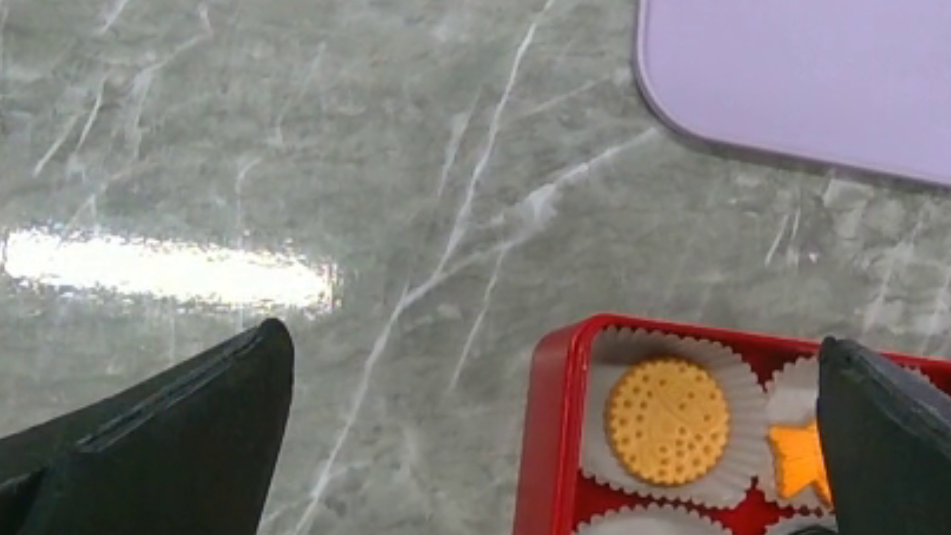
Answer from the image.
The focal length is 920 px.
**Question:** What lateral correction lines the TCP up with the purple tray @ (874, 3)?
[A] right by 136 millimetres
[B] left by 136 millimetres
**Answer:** A

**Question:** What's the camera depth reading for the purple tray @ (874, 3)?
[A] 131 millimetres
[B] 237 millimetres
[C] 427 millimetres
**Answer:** C

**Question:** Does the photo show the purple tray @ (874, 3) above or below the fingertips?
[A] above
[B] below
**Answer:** A

